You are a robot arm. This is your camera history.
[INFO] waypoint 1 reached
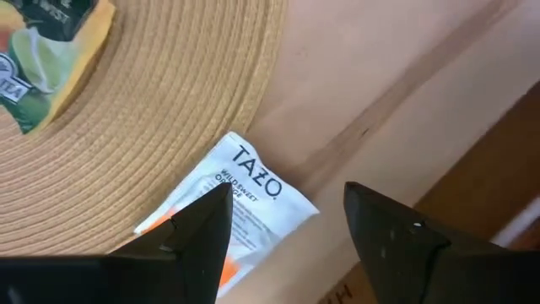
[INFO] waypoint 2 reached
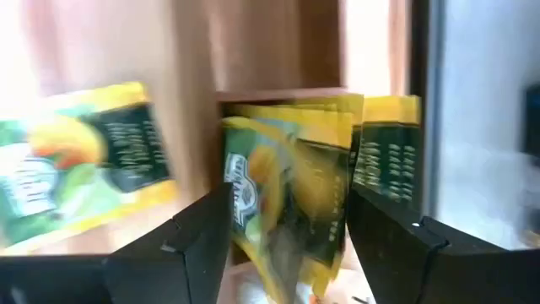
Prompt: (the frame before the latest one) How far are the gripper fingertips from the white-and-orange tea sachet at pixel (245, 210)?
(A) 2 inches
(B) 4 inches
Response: (A) 2 inches

